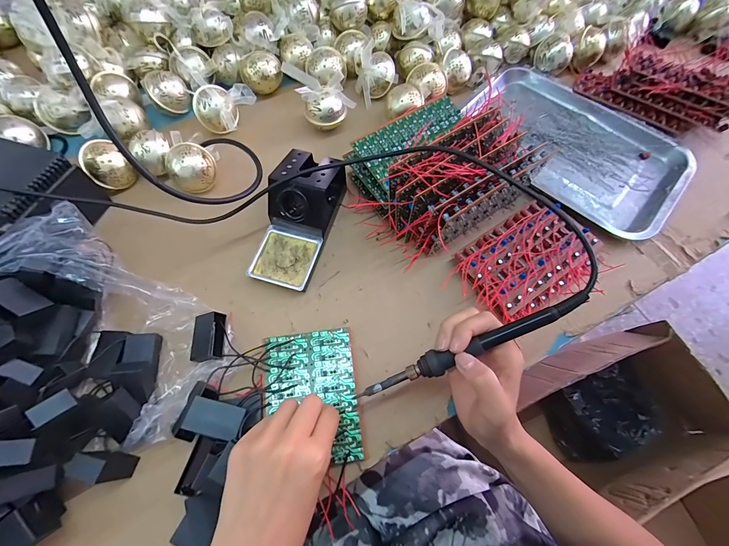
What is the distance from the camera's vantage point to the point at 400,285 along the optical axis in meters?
0.398

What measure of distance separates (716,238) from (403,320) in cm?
41.9

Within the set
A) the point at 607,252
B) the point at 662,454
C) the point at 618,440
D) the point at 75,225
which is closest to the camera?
the point at 75,225

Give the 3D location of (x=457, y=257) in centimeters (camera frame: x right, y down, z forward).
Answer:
(11.1, -1.8, 39.3)

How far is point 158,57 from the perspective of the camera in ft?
1.616

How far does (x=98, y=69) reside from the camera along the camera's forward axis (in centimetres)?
47.0

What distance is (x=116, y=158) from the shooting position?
417mm

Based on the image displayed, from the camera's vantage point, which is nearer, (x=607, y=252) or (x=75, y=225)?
(x=75, y=225)

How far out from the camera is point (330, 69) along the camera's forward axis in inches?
19.23

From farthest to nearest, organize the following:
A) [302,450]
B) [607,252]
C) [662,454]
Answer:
[662,454] → [607,252] → [302,450]

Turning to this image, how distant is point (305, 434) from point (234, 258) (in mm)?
334

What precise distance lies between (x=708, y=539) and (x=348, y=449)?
119.6 cm

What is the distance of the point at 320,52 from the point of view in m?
0.489

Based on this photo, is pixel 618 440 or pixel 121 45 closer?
pixel 121 45

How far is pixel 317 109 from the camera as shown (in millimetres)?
458

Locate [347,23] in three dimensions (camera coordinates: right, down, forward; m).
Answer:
(-0.026, -0.377, 0.500)

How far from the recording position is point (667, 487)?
63.9 cm

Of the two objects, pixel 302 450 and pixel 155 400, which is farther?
pixel 155 400

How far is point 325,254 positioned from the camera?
41.3cm

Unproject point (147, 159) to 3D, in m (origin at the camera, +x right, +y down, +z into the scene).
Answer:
(-0.275, -0.144, 0.419)

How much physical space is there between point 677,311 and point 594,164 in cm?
110.2

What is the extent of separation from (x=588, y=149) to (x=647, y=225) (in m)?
0.135

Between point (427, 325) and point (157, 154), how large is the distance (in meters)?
0.399
